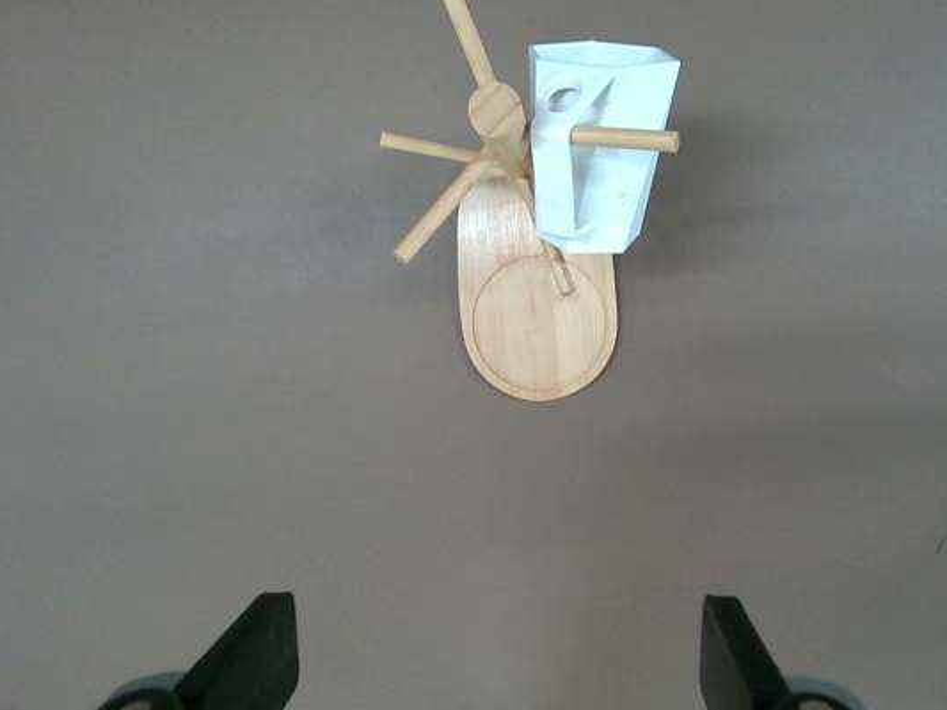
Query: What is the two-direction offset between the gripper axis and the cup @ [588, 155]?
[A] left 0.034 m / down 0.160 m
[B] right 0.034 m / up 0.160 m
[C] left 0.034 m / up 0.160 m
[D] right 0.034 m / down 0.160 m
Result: B
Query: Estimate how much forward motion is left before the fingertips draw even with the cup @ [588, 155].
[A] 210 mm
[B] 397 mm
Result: A
